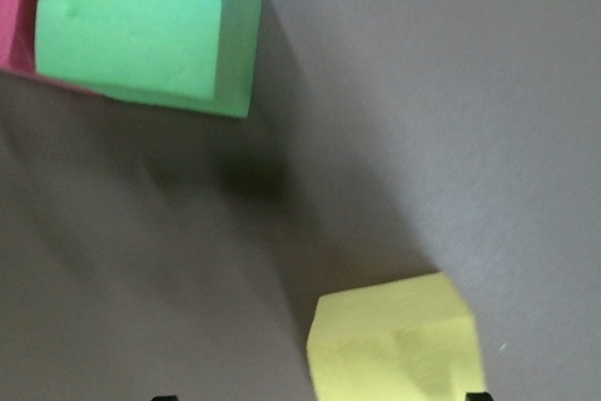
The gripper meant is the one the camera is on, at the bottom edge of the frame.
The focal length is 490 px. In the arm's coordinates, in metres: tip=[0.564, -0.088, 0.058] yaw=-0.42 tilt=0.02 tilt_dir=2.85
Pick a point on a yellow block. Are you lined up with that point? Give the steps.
Yellow block: at (391, 379)
Spot straight below the gripper: (324, 400)
Gap right in the image ~ 0.022 m
Gap up in the image ~ 0.009 m
Image right, in the arm's axes = (cos(yaw), sin(yaw)) = (cos(-0.42), sin(-0.42)) = (0.913, -0.408)
Image up, in the arm's axes = (-sin(yaw), cos(yaw)) = (0.408, 0.913)
Move = gap right * image right + gap up * image up = 0.022 * (0.913, -0.408) + 0.009 * (0.408, 0.913) = (0.024, -0.001) m
Goal = tip + move = (0.564, -0.088) + (0.024, -0.001) = (0.588, -0.089) m
Length of the move = sqrt(0.024**2 + (-0.001)**2) = 0.024 m
Lined up (within 0.02 m)? 0.024 >= 0.02, so no
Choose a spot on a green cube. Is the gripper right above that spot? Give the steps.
Green cube: at (140, 9)
Spot straight below the gripper: (324, 400)
Gap right in the image ~ -0.055 m
Gap up in the image ~ 0.128 m
Image right, in the arm's axes = (cos(yaw), sin(yaw)) = (cos(-0.42), sin(-0.42)) = (0.913, -0.408)
Image up, in the arm's axes = (-sin(yaw), cos(yaw)) = (0.408, 0.913)
Move = gap right * image right + gap up * image up = -0.055 * (0.913, -0.408) + 0.128 * (0.408, 0.913) = (0.002, 0.139) m
Goal = tip + move = (0.564, -0.088) + (0.002, 0.139) = (0.566, 0.051) m
Length of the move = sqrt(0.002**2 + 0.139**2) = 0.139 m
Lined up (within 0.02 m)? 0.139 >= 0.02, so no
